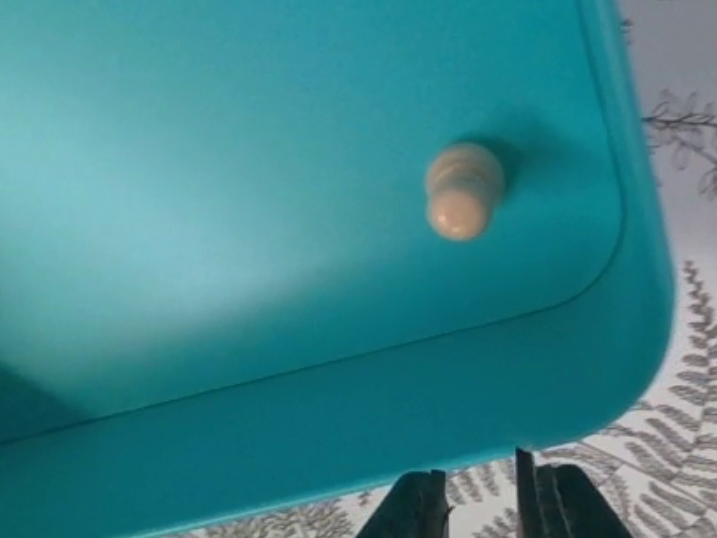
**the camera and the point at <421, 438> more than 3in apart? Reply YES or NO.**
YES

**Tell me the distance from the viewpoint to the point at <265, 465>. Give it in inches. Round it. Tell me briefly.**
Maybe 6in.

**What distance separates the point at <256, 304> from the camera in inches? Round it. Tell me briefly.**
Maybe 7in.

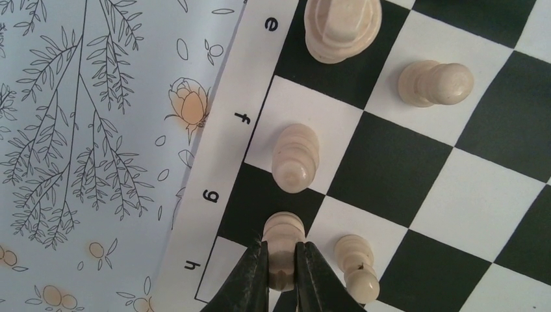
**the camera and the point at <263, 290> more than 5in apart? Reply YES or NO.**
NO

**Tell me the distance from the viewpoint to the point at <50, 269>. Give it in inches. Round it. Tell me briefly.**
Maybe 6in.

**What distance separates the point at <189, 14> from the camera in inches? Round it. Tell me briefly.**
Maybe 4in.

